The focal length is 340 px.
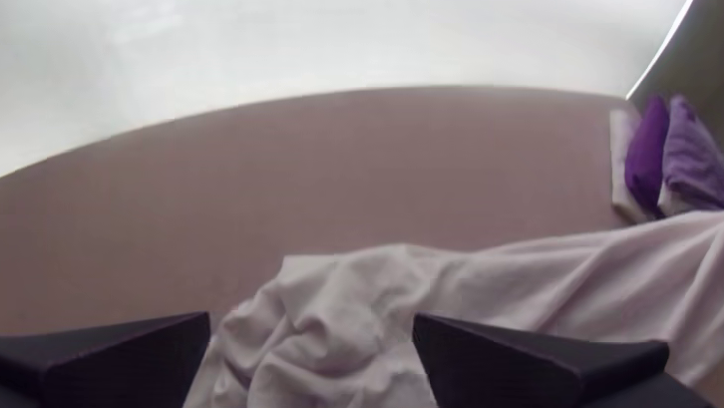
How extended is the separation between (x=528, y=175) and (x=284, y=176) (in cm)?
27.1

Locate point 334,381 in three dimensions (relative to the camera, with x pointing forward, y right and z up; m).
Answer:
(0.203, -0.015, -0.115)

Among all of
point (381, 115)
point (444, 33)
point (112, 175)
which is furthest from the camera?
point (444, 33)

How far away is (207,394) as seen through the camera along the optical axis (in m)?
0.203

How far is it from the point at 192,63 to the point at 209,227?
10.80 inches

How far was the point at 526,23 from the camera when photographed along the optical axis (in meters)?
0.509

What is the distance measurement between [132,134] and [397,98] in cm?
30.8

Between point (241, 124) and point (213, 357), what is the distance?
23.4 cm

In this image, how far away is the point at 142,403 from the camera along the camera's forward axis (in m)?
0.057

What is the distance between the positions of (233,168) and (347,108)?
142mm

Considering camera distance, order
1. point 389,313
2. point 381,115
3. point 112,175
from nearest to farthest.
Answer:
1. point 389,313
2. point 112,175
3. point 381,115

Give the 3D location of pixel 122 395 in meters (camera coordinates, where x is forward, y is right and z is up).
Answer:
(0.050, -0.049, -0.040)

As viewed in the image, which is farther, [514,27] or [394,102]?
[514,27]

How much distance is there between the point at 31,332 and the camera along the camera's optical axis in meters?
0.190

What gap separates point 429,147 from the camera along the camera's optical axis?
0.361 meters

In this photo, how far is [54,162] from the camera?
284mm

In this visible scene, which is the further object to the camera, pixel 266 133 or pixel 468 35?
pixel 468 35

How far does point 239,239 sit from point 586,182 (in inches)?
16.67

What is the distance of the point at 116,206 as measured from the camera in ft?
0.887

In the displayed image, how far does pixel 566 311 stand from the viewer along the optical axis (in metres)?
0.250

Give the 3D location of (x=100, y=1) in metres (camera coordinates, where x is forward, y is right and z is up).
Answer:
(0.270, -0.297, 0.259)

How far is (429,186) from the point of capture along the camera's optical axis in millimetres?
334

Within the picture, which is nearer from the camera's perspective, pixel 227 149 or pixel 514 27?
pixel 227 149
